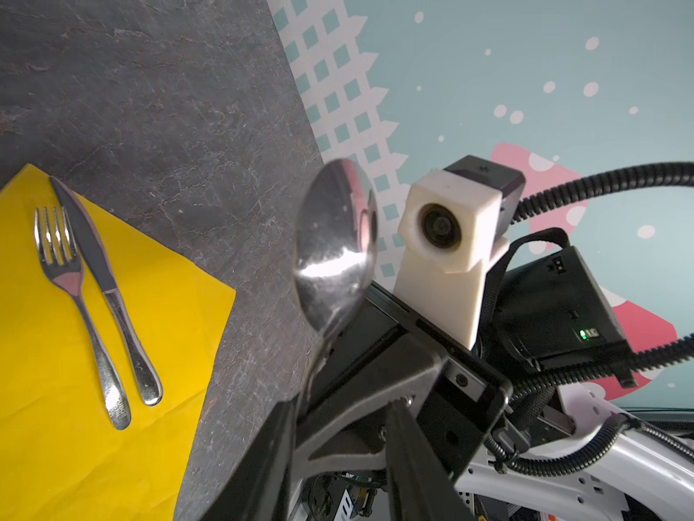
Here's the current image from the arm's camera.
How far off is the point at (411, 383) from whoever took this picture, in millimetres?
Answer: It's roughly 127 mm from the lens.
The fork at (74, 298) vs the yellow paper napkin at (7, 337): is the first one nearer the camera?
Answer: No
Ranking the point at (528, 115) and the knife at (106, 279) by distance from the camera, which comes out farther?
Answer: It's the point at (528, 115).
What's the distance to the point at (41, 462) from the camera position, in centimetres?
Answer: I'd estimate 19 cm.
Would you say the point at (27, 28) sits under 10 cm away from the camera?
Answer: No
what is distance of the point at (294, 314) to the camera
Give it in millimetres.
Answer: Maybe 430 mm.
